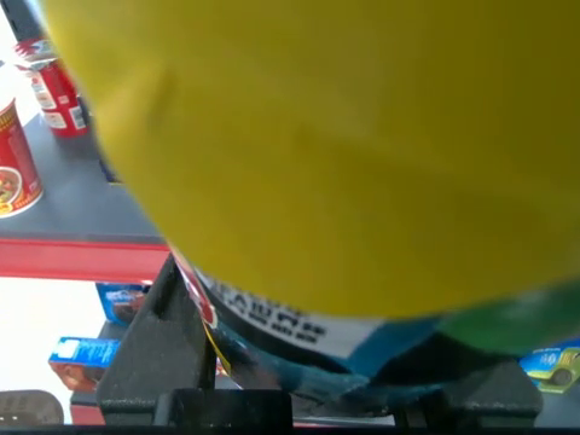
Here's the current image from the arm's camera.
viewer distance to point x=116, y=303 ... 69.4cm
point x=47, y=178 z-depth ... 42.1cm
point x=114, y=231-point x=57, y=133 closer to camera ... Point x=114, y=231
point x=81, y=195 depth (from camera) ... 40.0cm
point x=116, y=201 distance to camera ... 39.3cm
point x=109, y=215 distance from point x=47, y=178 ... 10.9cm
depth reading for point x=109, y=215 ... 37.7cm
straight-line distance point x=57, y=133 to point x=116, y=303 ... 33.7cm
